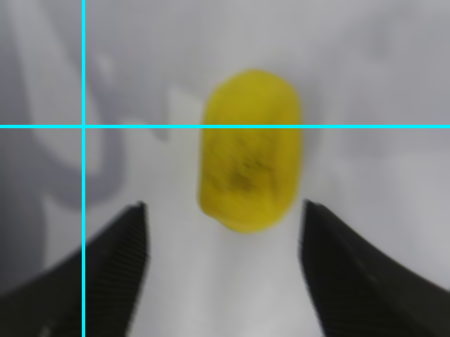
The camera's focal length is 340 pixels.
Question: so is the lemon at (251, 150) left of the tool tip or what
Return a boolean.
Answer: false

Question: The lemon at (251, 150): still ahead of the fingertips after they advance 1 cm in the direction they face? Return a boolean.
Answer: true

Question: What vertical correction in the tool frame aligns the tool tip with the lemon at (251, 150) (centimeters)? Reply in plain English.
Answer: A correction of 2 cm up.

